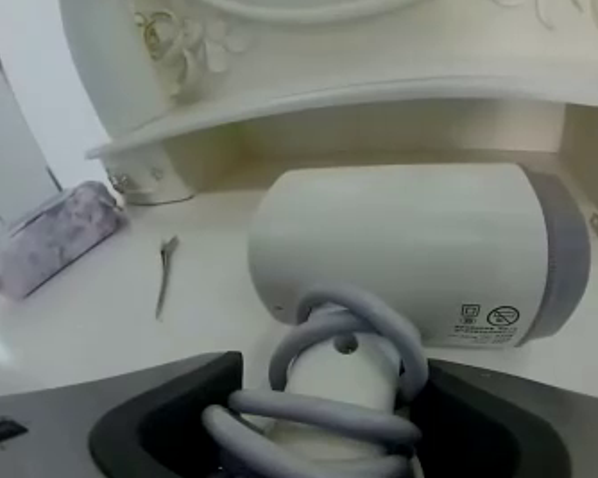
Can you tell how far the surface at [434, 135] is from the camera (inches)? 9.2 inches
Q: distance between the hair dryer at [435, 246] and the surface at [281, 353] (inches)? 2.2 inches
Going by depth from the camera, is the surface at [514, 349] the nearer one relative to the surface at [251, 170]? yes
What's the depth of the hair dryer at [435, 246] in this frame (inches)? 2.7 inches
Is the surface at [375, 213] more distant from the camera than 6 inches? no
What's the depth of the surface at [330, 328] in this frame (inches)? 3.0 inches
